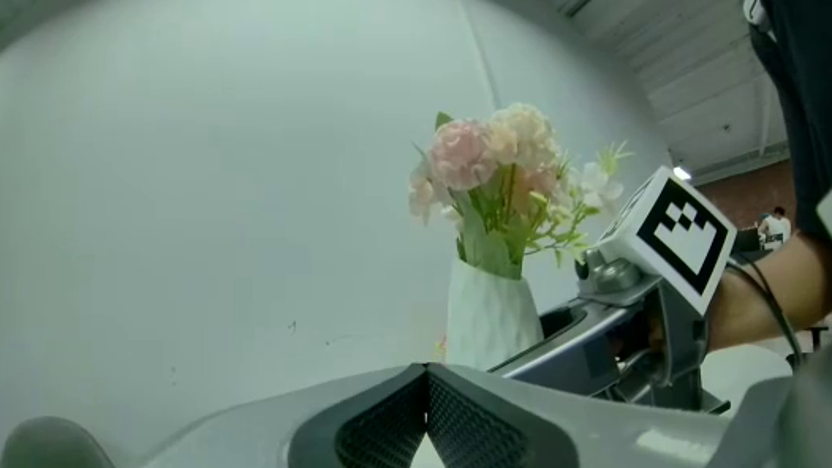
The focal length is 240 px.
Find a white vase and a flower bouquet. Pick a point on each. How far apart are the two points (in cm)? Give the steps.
White vase: at (492, 312), depth ≈ 14.2 cm
Flower bouquet: at (500, 176), depth ≈ 13.8 cm
Offset in the image plane ≈ 8.3 cm
Depth offset = 14.2 - 13.8 = 0.4 cm
Straight-line distance = sqrt(offset in the image plane^2 + depth offset^2) = sqrt(8.3^2 + 0.4^2) = 8.3 cm
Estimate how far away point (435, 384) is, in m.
0.10
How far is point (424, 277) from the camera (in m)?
0.48
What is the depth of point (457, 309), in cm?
15.4
